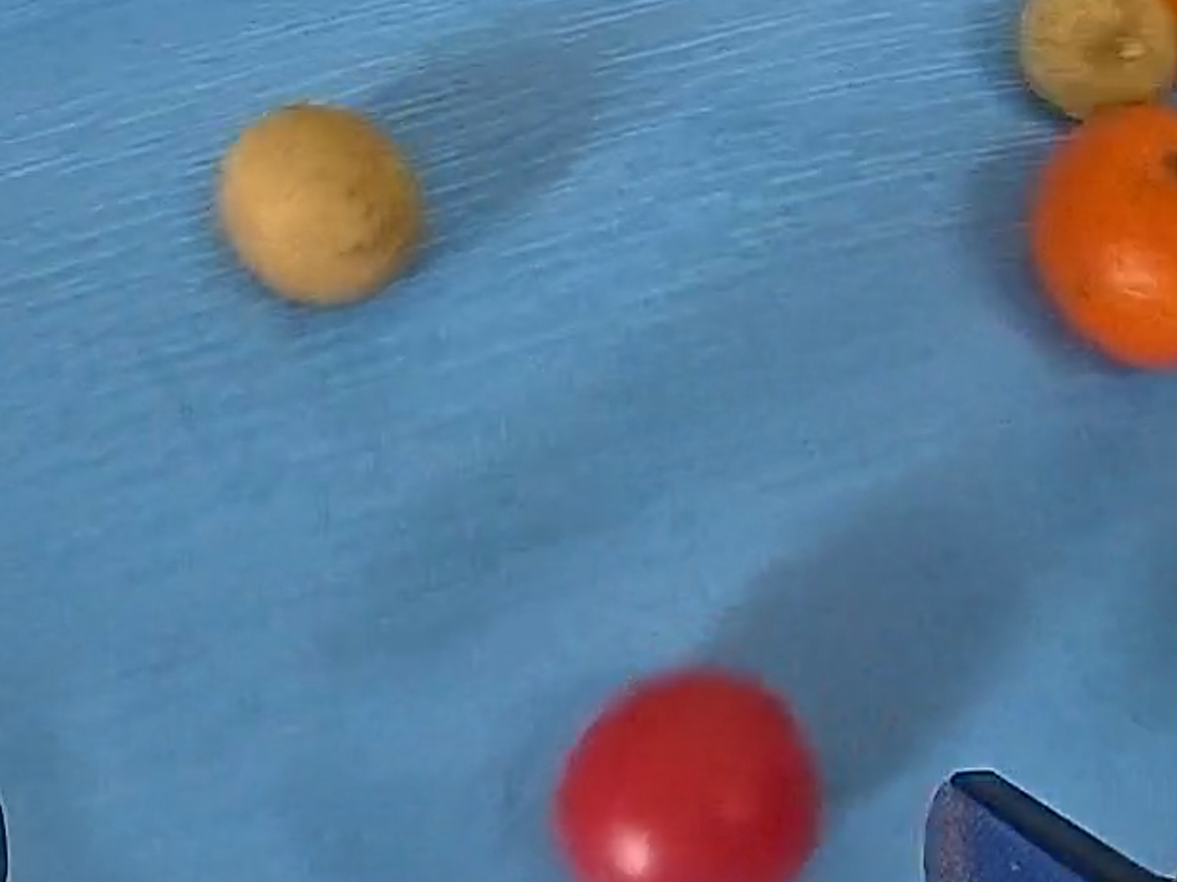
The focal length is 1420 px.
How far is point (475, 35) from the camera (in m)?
0.21
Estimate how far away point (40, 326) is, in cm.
19.3
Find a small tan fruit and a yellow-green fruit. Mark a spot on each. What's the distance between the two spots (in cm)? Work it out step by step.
Small tan fruit: at (1101, 40), depth ≈ 19.4 cm
Yellow-green fruit: at (319, 195), depth ≈ 18.0 cm
Difference across the image ≈ 11.8 cm
Depth difference = 19.4 - 18.0 = 1.4 cm
Distance = √(difference across the image² + depth difference²) = √(11.8² + 1.4²) = 11.9 cm
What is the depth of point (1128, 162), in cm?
17.7
